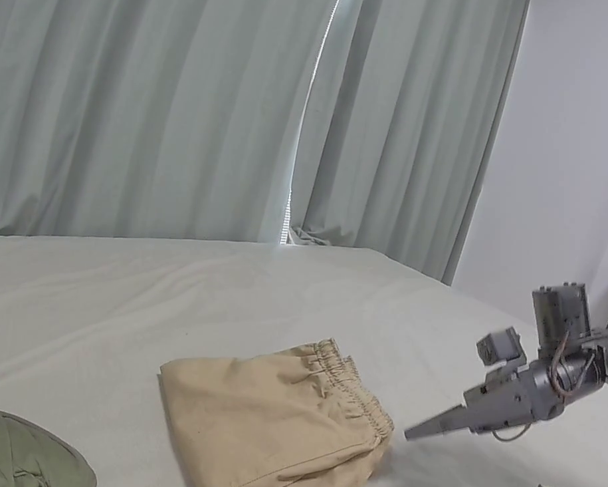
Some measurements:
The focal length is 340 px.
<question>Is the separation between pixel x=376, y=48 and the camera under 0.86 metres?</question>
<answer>no</answer>
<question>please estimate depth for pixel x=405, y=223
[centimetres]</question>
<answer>190.3</answer>
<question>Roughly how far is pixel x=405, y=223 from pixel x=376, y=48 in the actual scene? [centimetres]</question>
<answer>91.8</answer>
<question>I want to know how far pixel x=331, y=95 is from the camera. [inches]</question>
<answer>55.7</answer>
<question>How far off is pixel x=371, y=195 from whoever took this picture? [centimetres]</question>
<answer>178.8</answer>
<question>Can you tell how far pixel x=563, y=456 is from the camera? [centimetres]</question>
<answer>35.8</answer>
